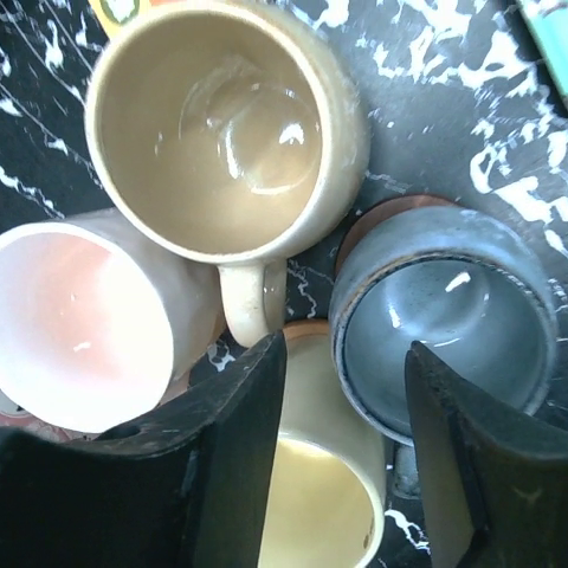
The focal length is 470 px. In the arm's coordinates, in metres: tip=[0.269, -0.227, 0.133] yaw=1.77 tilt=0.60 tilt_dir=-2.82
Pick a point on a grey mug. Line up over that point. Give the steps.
Grey mug: at (443, 277)
Where the gripper would land: (348, 326)
Gap right in the image ≈ 0.041 m
Gap up in the image ≈ -0.002 m
Image right, in the arm's axes = (cos(yaw), sin(yaw)) = (cos(1.77), sin(1.77)) = (-0.198, 0.980)
Image up, in the arm's axes = (-sin(yaw), cos(yaw)) = (-0.980, -0.198)
Move = gap right · image right + gap up · image up = 0.041 · (-0.198, 0.980) + (-0.002) · (-0.980, -0.198) = (-0.006, 0.041) m
New position = tip + move = (0.269, -0.227) + (-0.006, 0.041) = (0.263, -0.186) m
Length of the move = √((-0.006)² + 0.041²) = 0.041 m
Lined up already (within 0.02 m)? 0.041 ≥ 0.02, so no
